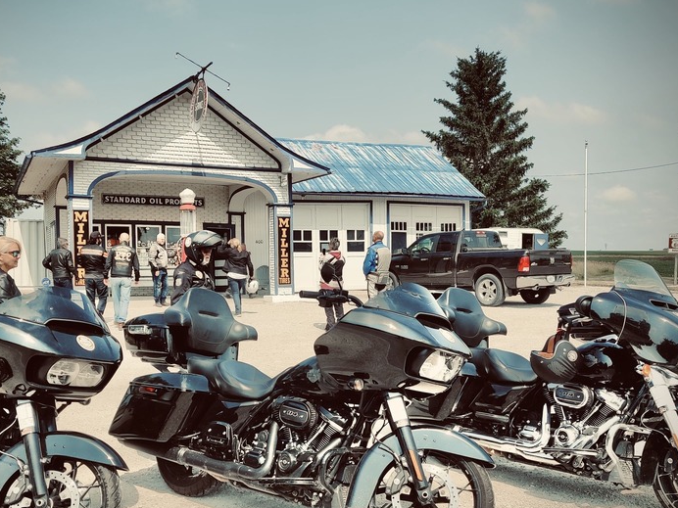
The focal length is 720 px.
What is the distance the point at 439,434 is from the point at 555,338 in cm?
183

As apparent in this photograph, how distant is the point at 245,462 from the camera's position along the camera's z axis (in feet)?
13.1

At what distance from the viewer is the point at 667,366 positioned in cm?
413

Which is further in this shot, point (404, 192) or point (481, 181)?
point (481, 181)

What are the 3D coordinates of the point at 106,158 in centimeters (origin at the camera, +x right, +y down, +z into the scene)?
(-663, -274, 2033)

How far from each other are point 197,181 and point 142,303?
25.0ft

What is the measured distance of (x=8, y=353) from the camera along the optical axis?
3.26 m

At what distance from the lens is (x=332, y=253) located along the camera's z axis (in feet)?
44.6

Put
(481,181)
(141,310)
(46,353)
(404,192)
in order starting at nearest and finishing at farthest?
(46,353), (141,310), (404,192), (481,181)

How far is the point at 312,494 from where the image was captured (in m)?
3.68

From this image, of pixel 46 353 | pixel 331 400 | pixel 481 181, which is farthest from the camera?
pixel 481 181

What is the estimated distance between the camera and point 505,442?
463 cm

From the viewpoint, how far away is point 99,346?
3433 millimetres

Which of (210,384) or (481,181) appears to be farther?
(481,181)

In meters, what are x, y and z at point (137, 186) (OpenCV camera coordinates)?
(-6.98, -2.34, 24.77)

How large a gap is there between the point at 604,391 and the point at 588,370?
5.9 inches

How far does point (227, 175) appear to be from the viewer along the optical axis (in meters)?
22.0

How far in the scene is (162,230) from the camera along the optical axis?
2531 centimetres

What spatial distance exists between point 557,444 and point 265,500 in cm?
188

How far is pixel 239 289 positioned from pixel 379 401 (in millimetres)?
11648

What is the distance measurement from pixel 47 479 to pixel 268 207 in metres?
19.8

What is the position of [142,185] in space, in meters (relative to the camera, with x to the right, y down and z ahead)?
(-6.82, -2.38, 24.82)

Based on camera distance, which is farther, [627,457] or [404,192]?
[404,192]
